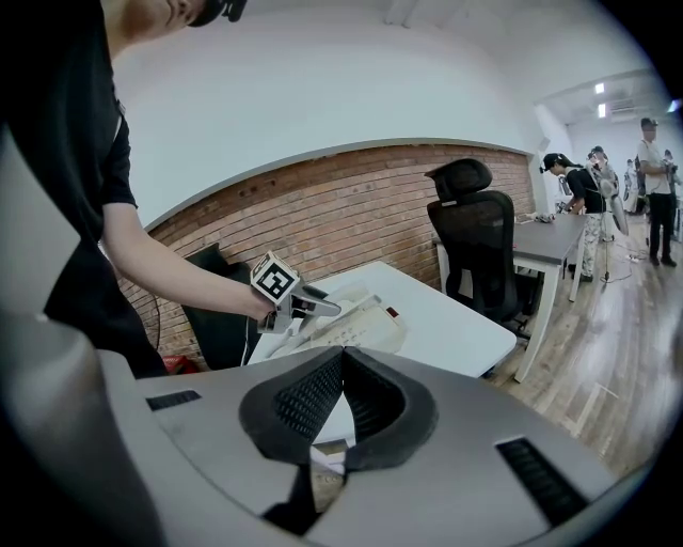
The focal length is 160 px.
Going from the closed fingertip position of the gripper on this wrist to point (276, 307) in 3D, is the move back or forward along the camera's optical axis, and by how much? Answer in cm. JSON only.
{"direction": "forward", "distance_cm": 18.4}

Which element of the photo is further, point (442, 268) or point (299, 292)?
point (442, 268)

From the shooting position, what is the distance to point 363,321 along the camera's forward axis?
0.353m

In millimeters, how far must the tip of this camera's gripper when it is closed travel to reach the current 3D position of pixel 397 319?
230

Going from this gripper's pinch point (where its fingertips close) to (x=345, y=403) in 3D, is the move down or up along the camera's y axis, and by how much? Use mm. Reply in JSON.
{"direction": "down", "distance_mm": 173}

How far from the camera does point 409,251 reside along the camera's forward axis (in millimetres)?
1059

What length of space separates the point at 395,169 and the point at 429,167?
0.295 m

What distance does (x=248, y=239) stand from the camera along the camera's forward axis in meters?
0.869

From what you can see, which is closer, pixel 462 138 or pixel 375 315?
pixel 375 315

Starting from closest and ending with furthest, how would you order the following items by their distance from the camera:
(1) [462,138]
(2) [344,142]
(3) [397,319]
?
1. (3) [397,319]
2. (2) [344,142]
3. (1) [462,138]

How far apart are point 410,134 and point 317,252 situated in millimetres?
936

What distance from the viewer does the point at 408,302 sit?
1.530 ft

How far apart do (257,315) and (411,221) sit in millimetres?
1051

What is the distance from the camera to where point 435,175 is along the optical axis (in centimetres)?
64.2

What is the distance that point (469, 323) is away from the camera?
301 millimetres

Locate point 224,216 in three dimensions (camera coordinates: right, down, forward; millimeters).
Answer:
(-701, -316, 814)

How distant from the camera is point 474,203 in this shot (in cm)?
53.8

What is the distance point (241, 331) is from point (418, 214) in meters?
1.321

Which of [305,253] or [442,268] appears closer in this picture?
[305,253]

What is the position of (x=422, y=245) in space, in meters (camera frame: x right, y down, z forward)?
(0.565, -0.171, 1.069)

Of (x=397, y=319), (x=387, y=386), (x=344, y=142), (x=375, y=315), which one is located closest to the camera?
(x=387, y=386)

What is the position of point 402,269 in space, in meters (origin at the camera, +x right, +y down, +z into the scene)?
(0.419, 0.002, 1.075)

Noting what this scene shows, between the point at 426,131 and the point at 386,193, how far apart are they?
1.663 feet

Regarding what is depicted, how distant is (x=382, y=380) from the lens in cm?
6.8

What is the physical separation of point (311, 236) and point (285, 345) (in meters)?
0.650

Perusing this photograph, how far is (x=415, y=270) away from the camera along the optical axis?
3.597ft

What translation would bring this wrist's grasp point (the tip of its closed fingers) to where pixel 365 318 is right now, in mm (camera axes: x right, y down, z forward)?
(60, 59, 249)
